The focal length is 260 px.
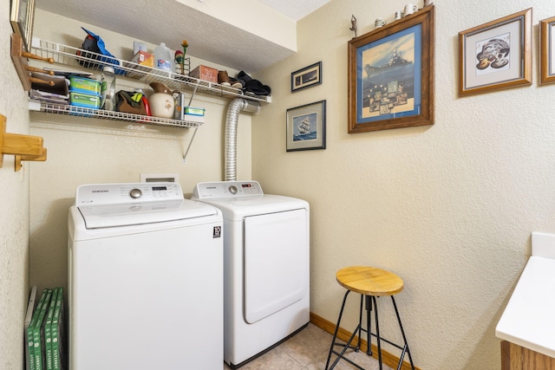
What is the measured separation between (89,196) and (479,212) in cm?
219

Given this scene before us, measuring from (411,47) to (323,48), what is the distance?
71 cm

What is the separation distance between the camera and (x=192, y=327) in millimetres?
1441

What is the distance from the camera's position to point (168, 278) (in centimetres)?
135

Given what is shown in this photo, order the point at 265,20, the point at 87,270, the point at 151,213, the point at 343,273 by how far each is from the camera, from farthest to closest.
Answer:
the point at 265,20, the point at 343,273, the point at 151,213, the point at 87,270

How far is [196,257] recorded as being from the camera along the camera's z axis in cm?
145

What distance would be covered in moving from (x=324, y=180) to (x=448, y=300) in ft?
3.58

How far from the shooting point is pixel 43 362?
4.32ft

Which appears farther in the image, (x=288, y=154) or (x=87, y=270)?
(x=288, y=154)

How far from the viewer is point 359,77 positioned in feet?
5.94

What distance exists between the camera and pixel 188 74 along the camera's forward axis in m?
2.17

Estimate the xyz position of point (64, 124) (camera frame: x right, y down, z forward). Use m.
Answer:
(-1.44, -0.41, 1.75)

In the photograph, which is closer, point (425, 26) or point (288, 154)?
point (425, 26)

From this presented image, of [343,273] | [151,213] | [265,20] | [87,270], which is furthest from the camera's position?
[265,20]

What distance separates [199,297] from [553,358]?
4.60ft

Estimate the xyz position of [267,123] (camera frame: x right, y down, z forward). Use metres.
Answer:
(-0.10, -0.61, 2.57)

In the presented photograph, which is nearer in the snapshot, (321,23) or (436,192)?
(436,192)

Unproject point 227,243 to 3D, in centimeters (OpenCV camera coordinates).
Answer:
(-32, 37, 164)

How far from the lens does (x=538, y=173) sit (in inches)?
46.8

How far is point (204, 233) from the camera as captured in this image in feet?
4.85

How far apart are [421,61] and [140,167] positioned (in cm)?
210

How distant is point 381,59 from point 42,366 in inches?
101

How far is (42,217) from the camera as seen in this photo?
5.56 ft
